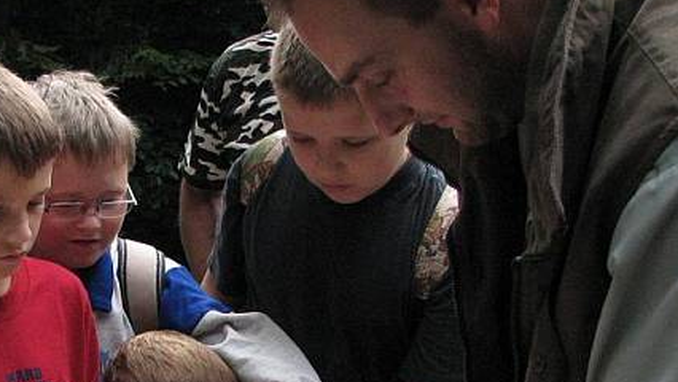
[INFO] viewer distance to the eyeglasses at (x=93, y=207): 2.31m
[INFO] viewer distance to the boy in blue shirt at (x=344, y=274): 2.28m
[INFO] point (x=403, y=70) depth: 1.64m
